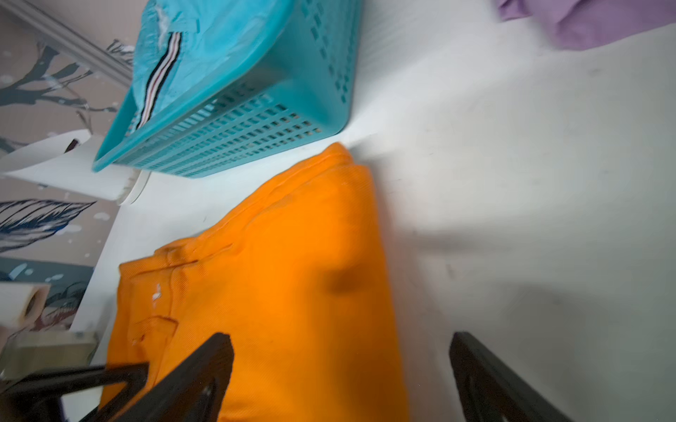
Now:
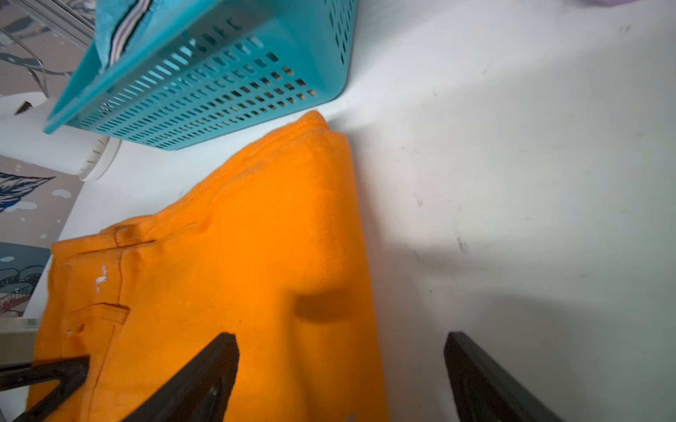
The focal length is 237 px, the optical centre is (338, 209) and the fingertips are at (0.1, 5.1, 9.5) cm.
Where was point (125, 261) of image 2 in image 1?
[174, 279]
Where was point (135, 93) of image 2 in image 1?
[167, 138]
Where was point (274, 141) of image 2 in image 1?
[301, 173]
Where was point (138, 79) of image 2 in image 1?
[170, 128]
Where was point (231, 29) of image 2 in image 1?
[246, 90]
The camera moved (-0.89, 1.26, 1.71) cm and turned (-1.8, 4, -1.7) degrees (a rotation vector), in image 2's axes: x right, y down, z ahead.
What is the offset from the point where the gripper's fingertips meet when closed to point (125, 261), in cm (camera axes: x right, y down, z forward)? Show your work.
Match in image 1: (174, 279)
Lens distortion: small, but non-square pixels can throw off triangulation
Depth by eye: about 20.8 cm
Right of the camera: about -18.7 cm
Down from the camera: about 4.3 cm
Offset = (right, down, depth) - fingertips = (-18.7, 4.3, 20.8) - (0.1, 5.1, 9.5) = (-18.8, -0.8, 11.3) cm
If I closed now, would that point be between the fingertips? no
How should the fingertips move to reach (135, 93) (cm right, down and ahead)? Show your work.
Match in image 1: (167, 138)
Lens distortion: small, but non-square pixels can throw off triangulation
Depth by eye: about 18.4 cm
Right of the camera: about -15.8 cm
Down from the camera: about -8.4 cm
Offset = (right, down, depth) - fingertips = (-15.8, -8.4, 18.4) - (0.1, 5.1, 9.5) = (-15.9, -13.5, 8.9) cm
If I closed now, would that point be between the fingertips? no
